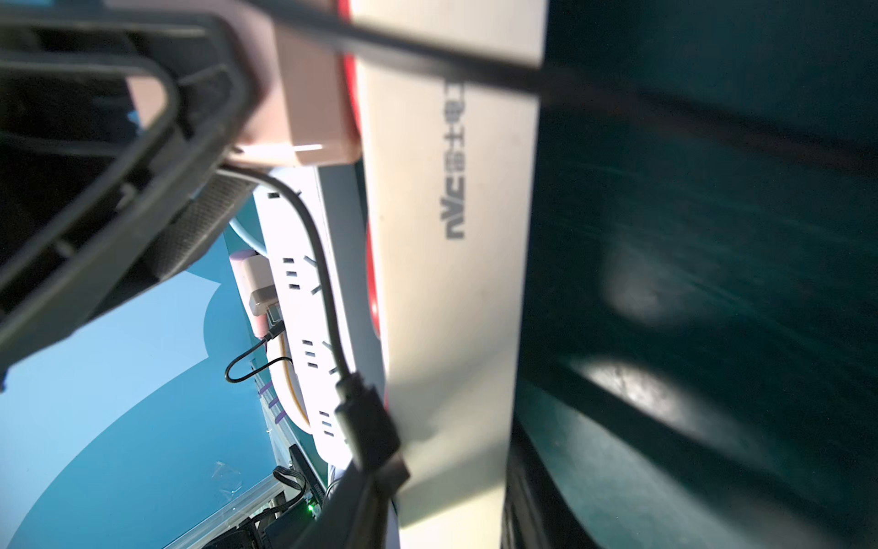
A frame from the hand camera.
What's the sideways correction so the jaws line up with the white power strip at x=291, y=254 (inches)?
I'd say 2.9 in to the left.
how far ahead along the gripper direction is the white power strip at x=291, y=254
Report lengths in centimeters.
Roughly 6.6 cm ahead of the tips.
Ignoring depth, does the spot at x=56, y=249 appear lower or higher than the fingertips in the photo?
The spot at x=56, y=249 is higher in the photo.
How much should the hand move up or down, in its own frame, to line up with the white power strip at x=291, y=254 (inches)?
Go 1.0 in up.
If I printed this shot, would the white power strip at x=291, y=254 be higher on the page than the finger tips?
Yes.
